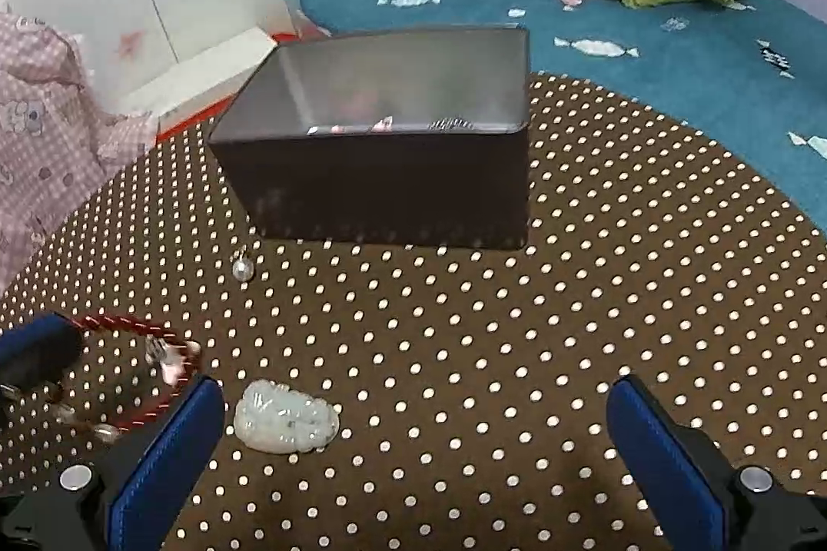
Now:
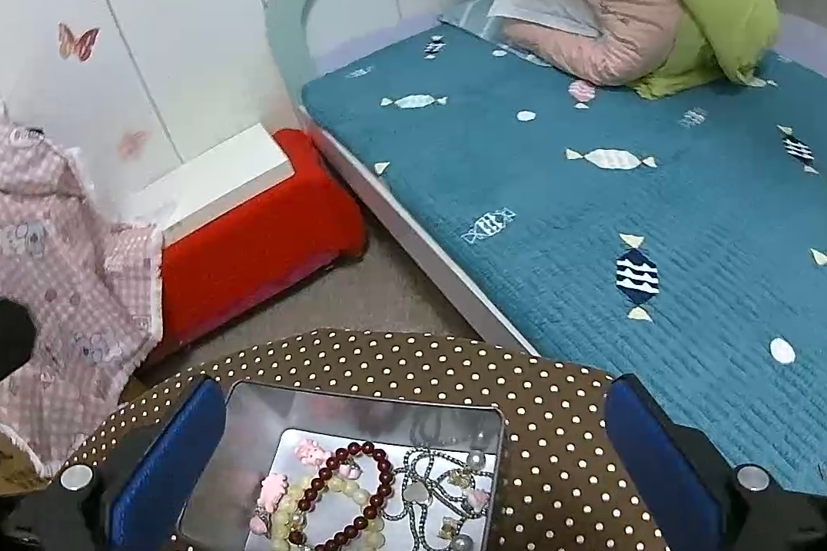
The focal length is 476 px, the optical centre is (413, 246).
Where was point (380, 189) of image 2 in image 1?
hidden
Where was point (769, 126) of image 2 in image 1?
[748, 38]
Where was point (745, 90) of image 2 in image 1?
[725, 10]
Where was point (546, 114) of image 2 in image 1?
[535, 12]
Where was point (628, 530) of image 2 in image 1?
[652, 183]
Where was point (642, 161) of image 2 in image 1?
[625, 51]
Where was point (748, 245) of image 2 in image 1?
[727, 120]
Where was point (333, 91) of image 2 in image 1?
out of view
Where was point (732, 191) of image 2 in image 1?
[712, 80]
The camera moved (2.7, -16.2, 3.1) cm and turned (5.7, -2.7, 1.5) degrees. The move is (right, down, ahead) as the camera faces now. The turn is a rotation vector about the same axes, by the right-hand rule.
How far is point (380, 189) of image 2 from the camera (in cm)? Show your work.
Same point in image 1: hidden, so can't triangulate
Depth ≈ 96.9 cm
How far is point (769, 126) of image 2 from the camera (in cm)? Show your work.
Same point in image 1: (748, 38)
Lens distortion: too large to triangulate
Depth ≈ 80.1 cm
